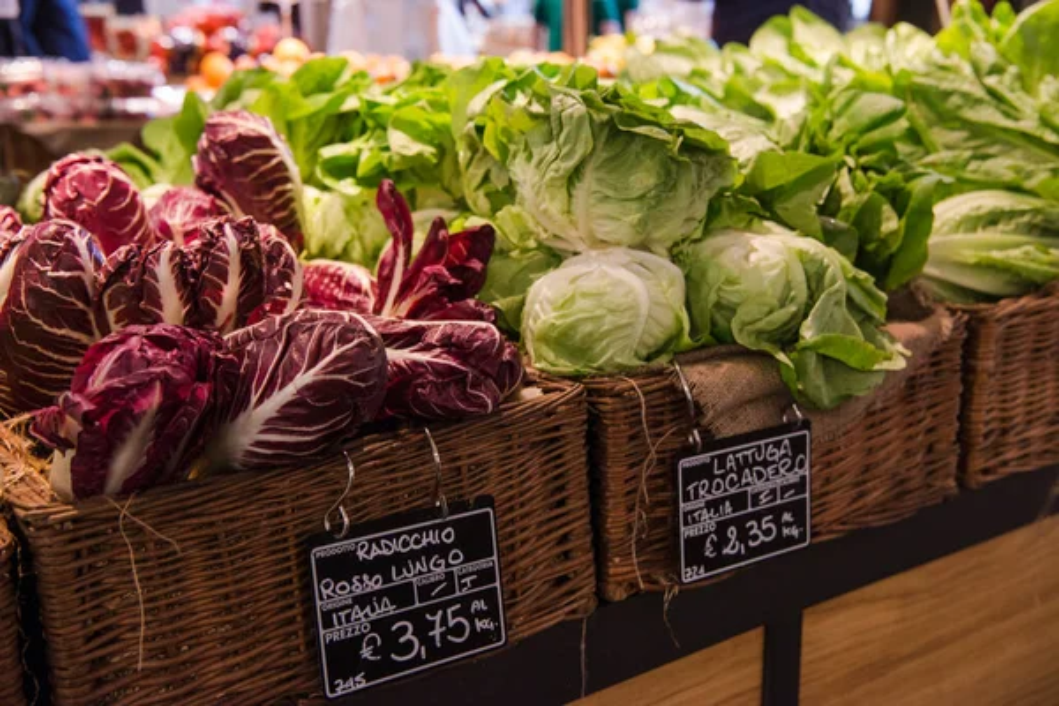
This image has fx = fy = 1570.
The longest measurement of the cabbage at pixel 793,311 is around 0.2 metres.
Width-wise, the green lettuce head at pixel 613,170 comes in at 0.2 metres.
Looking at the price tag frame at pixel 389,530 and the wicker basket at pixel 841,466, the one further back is the wicker basket.
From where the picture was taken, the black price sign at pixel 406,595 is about 1.3 metres away.
